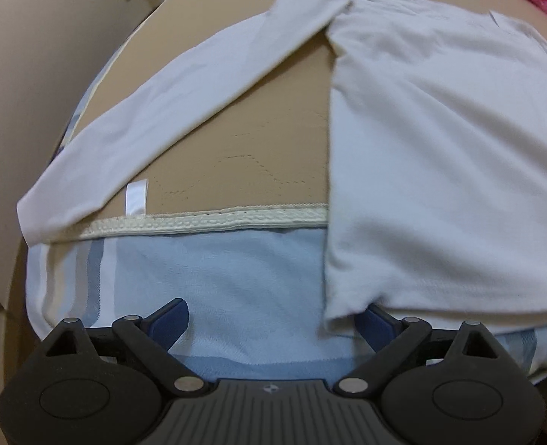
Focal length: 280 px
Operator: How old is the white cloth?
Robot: The photo can't show how old the white cloth is.
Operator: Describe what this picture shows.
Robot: A black gripper is reaching toward a loosely draped white cloth on a padded surface with a tan top and a light blue side.
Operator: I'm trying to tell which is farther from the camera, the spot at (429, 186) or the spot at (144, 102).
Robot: the spot at (144, 102)
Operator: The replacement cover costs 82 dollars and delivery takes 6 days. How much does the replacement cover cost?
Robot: The replacement cover costs 82 dollars.
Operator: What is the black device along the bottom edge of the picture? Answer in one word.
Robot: Gripper
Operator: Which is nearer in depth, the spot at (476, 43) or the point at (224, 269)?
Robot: the point at (224, 269)
